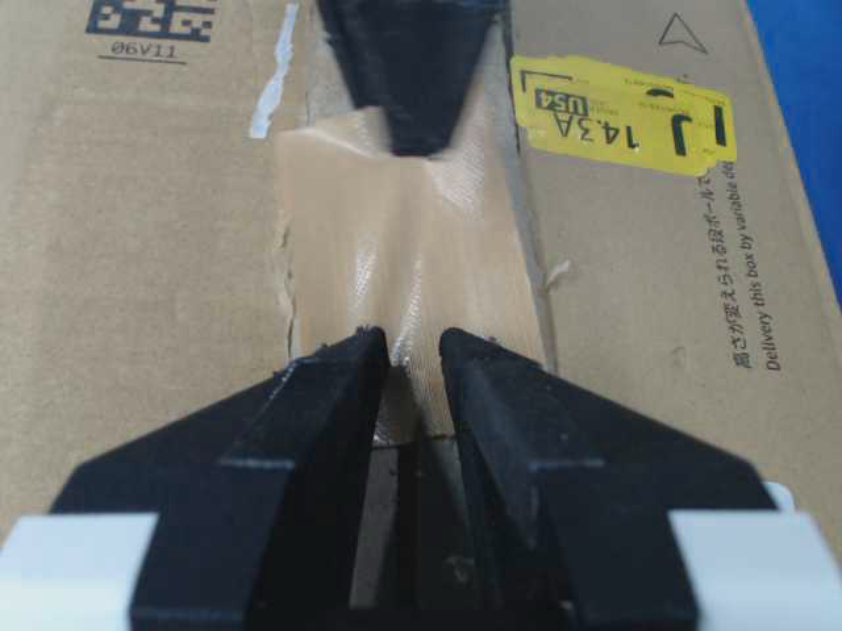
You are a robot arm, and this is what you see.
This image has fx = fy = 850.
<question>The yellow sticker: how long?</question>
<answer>6.1 cm</answer>
